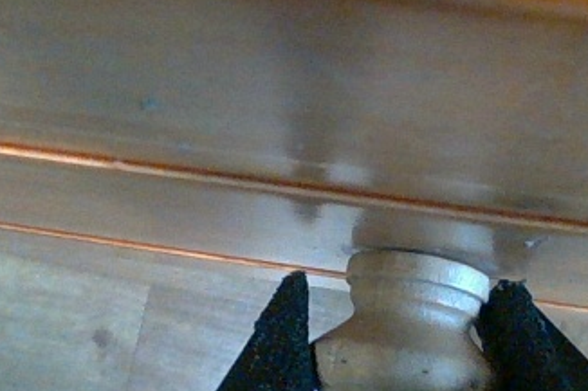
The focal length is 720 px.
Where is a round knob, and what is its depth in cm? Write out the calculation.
Location: (401, 364)
Endpoints: (328, 331), (479, 348)
Span in the image = √((479 − 328)² + (348 − 331)²) = 152 px
Actual span ≈ 1.8 cm
Depth = focal length × actual span ÷ span in the image = 720 × 1.8 ÷ 152 = 8.5 cm
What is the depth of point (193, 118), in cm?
6.7
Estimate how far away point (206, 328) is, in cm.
41.5
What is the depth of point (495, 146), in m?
0.06
